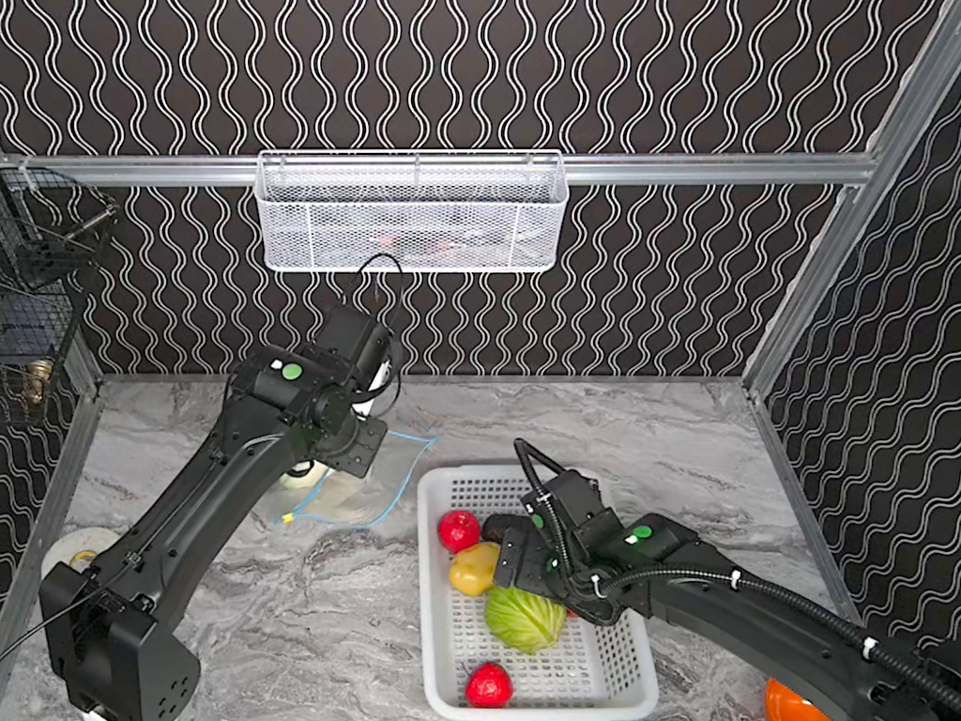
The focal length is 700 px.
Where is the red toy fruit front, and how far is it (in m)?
(488, 685), 0.831 m
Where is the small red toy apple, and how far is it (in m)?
(460, 530), 0.971 m
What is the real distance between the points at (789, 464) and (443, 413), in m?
0.589
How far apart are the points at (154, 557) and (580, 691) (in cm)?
61.2
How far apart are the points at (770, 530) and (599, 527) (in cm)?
53.1
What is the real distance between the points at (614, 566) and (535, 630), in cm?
28.5
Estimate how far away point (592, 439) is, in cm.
114.7
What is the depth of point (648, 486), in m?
1.091
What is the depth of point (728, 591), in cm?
53.9
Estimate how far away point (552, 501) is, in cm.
66.9
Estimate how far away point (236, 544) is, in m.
1.026
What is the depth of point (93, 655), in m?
0.508
